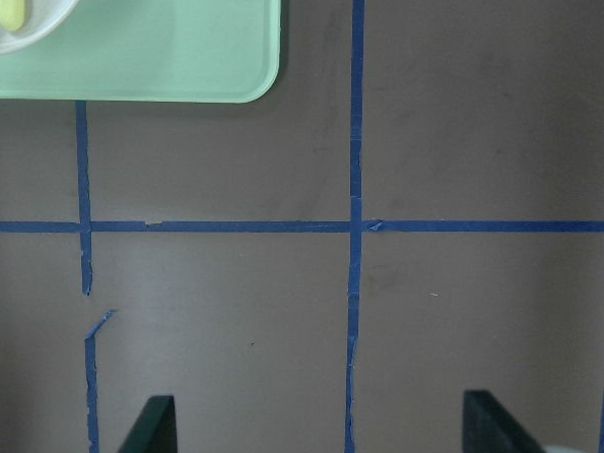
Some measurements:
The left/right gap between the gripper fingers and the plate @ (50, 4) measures 21 centimeters left.
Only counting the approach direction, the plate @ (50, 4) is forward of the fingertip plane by 26 centimeters.
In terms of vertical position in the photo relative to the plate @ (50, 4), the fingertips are further down.
